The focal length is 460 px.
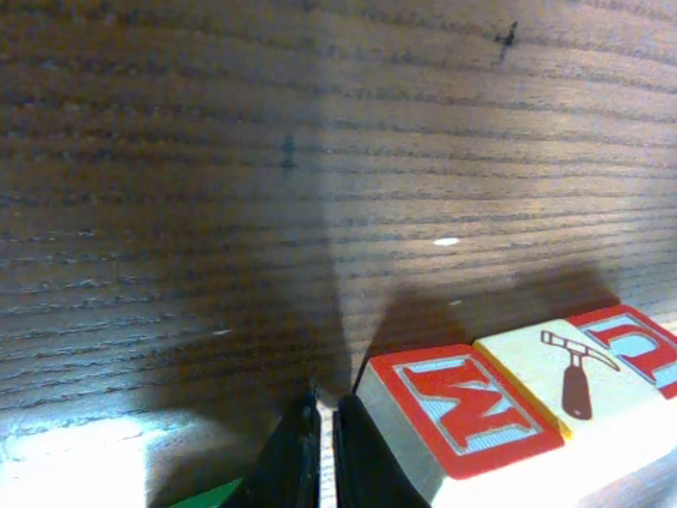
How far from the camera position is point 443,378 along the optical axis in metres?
0.097

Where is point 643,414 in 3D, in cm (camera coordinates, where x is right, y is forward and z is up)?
(6.5, 9.8, -3.4)

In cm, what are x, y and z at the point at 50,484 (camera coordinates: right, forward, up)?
(-4.9, 7.6, -3.9)

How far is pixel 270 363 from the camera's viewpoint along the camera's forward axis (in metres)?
0.084

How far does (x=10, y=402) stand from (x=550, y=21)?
0.101 m

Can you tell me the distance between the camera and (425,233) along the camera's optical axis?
0.085m

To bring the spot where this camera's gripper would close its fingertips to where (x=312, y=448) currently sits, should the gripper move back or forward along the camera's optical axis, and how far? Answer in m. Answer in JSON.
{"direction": "back", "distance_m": 0.020}

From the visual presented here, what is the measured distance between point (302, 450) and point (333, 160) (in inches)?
1.75

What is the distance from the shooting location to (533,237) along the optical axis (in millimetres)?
101

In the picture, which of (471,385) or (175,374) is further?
(471,385)

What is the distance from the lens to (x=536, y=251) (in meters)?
0.104

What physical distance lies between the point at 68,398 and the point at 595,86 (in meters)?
0.105

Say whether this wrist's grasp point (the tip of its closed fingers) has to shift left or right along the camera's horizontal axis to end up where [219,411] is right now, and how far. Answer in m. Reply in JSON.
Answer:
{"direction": "left", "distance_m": 0.019}

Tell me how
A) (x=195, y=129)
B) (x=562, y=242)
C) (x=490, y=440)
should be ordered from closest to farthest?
(x=195, y=129), (x=490, y=440), (x=562, y=242)

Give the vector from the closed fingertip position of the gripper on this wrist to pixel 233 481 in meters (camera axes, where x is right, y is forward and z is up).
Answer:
(-0.019, 0.003, -0.016)

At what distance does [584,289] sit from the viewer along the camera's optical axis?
124mm

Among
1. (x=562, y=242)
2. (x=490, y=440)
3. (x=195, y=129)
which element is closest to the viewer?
(x=195, y=129)

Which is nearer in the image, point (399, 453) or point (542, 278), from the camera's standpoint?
point (399, 453)

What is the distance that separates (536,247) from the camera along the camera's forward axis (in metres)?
0.104

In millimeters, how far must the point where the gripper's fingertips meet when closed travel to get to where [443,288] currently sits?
37

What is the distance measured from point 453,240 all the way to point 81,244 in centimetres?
6.4

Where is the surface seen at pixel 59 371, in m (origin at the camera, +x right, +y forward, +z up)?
(-0.041, 0.066, -0.017)

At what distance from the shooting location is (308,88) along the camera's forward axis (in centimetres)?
6.1

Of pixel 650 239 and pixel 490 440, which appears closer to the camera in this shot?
pixel 490 440

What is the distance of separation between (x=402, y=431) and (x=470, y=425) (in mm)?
13

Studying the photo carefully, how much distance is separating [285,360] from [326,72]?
0.169 feet

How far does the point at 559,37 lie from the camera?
76 millimetres
